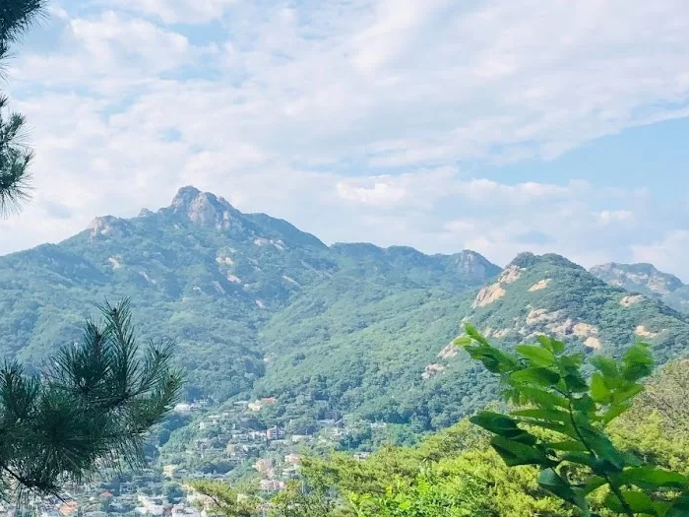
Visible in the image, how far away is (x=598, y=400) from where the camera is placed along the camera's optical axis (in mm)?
959

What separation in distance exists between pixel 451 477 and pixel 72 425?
19.3m

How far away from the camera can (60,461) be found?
416cm

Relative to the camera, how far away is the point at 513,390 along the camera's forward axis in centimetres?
94

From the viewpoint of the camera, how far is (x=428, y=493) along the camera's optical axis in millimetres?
9713

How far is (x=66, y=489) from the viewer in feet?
14.4

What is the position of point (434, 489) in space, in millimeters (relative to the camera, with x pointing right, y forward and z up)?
(1111, 11140, -3013)

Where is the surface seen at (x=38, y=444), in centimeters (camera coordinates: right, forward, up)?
(-156, 407, -95)

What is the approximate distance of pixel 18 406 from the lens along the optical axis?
407 centimetres

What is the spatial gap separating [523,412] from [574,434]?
0.18 ft

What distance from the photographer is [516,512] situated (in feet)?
67.8

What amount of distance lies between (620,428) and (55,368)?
1086 inches

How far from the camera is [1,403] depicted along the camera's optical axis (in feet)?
13.5

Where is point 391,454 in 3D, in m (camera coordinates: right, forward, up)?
(1.50, 29.90, -6.90)

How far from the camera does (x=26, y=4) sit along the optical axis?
523cm
